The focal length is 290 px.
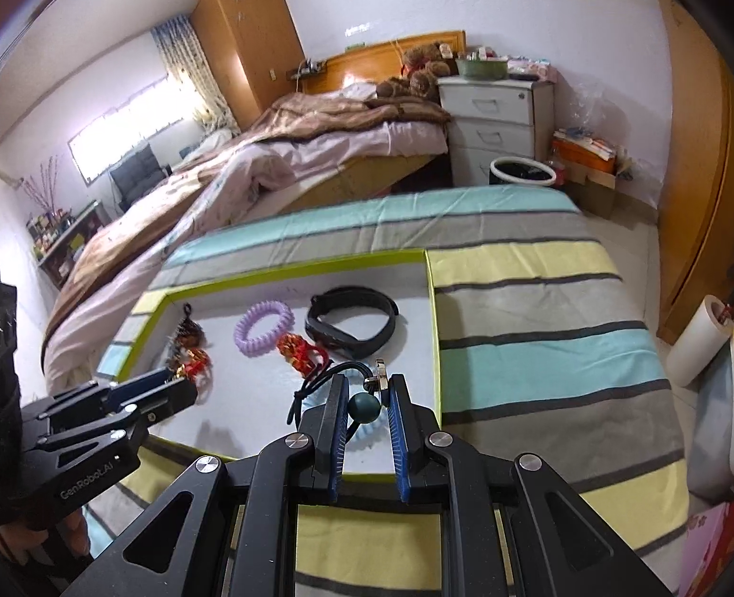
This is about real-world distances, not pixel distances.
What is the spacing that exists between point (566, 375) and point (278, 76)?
2575 mm

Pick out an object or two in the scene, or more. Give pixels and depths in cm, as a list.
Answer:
- green bead (363, 408): 11.4 cm

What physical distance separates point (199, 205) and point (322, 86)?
1.81 meters

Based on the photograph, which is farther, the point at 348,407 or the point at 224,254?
the point at 224,254

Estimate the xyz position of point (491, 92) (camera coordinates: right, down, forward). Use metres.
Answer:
(0.451, -0.753, 0.799)

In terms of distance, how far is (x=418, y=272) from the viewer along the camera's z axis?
0.21 metres

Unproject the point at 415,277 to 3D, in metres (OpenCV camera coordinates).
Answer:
(0.036, -0.015, 0.216)

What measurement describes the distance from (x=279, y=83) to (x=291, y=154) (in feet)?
5.52

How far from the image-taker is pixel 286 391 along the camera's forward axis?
0.18m

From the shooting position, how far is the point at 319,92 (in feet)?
6.09

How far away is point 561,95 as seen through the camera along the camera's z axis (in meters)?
0.85

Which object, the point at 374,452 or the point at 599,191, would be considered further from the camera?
the point at 599,191

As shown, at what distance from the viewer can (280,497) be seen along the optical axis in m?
0.05

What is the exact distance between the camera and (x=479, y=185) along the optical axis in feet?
3.78

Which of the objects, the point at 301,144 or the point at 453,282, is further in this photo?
the point at 301,144

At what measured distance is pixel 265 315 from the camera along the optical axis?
0.794 feet

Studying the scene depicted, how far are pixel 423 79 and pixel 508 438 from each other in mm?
1249

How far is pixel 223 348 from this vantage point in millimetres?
228
